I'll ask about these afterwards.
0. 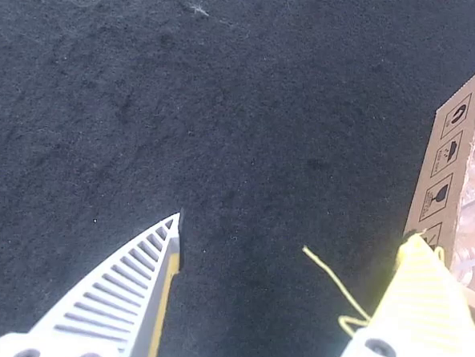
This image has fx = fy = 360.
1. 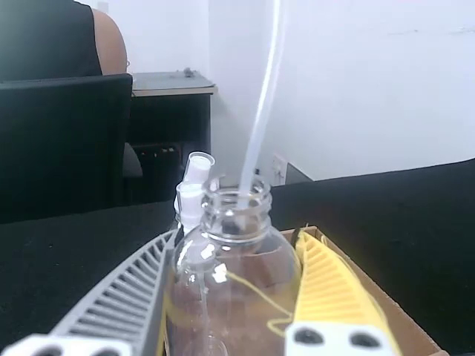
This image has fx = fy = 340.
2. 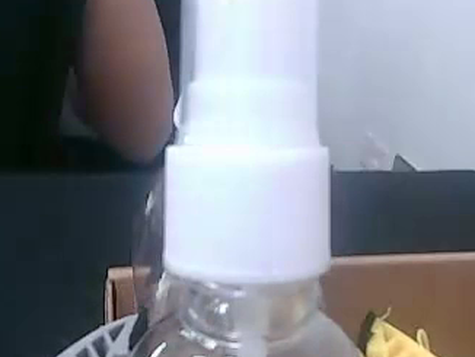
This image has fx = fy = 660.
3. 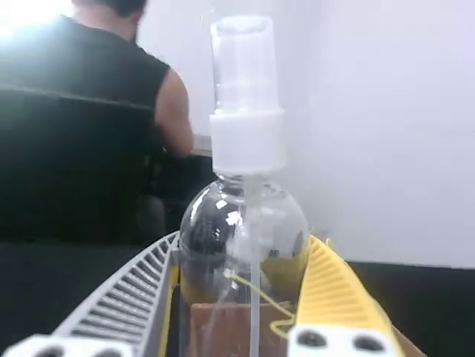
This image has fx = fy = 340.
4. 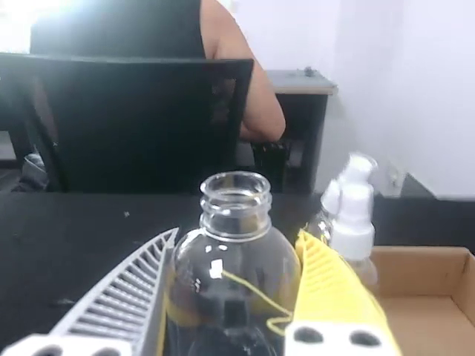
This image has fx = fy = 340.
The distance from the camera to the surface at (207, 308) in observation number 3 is four inches.
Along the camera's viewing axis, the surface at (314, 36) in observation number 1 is thirty-eight inches out.
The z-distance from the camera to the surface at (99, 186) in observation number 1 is twenty-six inches.
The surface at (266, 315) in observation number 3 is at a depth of four inches.
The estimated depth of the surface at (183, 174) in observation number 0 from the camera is eight inches.
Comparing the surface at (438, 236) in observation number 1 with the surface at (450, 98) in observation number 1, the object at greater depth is the surface at (450, 98) in observation number 1.
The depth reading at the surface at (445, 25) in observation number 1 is twenty-three inches.
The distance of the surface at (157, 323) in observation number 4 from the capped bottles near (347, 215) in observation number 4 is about five inches.
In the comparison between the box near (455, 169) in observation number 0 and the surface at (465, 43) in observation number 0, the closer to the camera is the box near (455, 169) in observation number 0.
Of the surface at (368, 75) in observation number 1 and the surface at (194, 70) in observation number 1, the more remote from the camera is the surface at (194, 70) in observation number 1.
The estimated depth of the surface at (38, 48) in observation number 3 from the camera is twenty-three inches.
